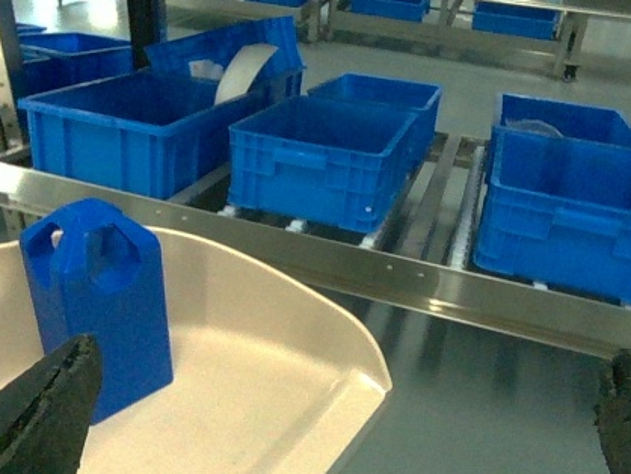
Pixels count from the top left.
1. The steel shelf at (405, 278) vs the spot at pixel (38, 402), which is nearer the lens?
The spot at pixel (38, 402)
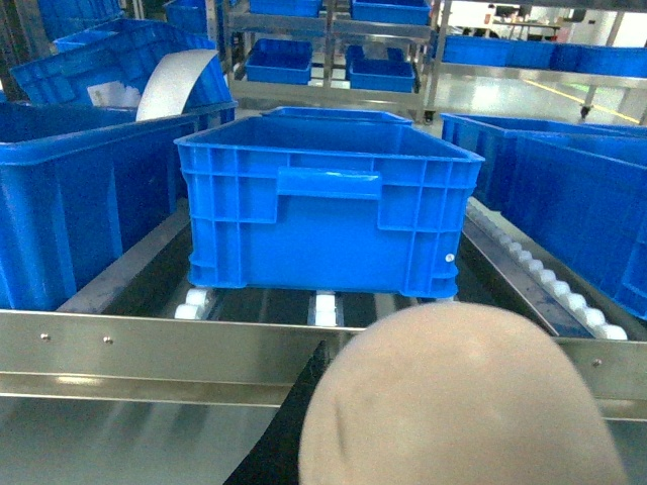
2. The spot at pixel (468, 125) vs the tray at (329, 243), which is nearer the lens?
The tray at (329, 243)
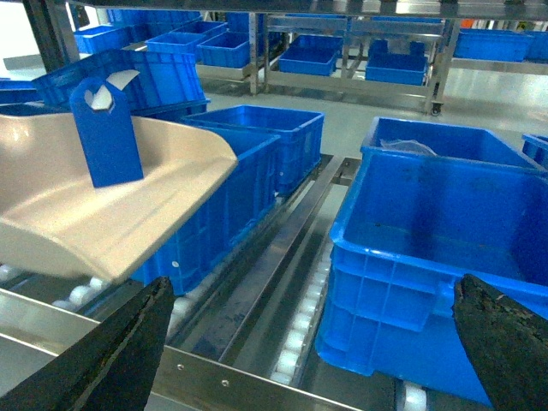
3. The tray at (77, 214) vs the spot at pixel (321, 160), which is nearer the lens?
The tray at (77, 214)
